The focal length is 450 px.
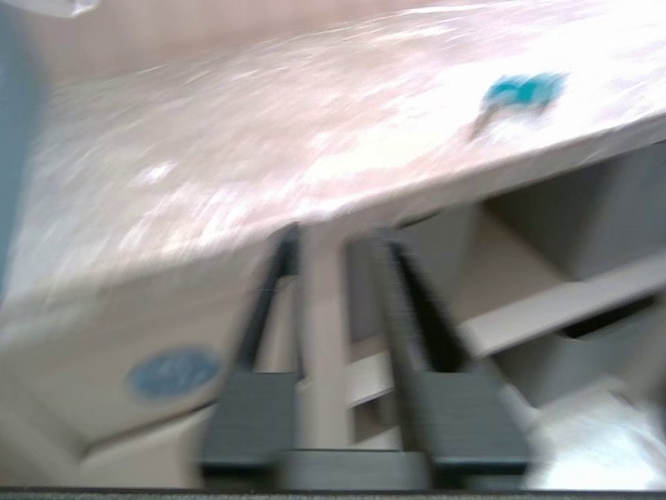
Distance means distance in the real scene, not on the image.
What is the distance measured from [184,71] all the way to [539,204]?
0.666m

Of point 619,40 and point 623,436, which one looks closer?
point 619,40

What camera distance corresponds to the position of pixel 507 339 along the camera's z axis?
788 millimetres

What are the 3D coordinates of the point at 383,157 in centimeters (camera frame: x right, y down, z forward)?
(4.7, -8.9, 44.3)

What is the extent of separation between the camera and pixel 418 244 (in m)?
0.669

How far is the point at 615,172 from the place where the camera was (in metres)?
0.699

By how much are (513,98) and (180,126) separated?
0.367 m

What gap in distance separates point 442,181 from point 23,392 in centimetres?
45.0

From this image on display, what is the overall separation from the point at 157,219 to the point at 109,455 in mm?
342

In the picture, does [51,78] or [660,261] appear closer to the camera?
[51,78]

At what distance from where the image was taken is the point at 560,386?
1.040m

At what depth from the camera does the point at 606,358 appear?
1.028 m

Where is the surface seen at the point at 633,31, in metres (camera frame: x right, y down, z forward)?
(0.402, -0.294, 0.642)

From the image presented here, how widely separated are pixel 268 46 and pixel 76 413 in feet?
1.938

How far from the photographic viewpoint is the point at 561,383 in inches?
40.40

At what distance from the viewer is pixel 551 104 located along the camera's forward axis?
0.504 meters

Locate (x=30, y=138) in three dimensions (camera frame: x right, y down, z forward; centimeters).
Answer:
(-34.8, -12.8, 49.5)

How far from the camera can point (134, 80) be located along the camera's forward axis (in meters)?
0.646

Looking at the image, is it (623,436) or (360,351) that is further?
(623,436)

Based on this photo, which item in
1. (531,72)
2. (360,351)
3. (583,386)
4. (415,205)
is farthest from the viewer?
(583,386)

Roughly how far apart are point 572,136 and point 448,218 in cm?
23.3

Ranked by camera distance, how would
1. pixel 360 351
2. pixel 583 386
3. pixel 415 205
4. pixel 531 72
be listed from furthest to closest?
pixel 583 386 > pixel 360 351 > pixel 531 72 > pixel 415 205

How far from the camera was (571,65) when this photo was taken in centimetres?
57.7
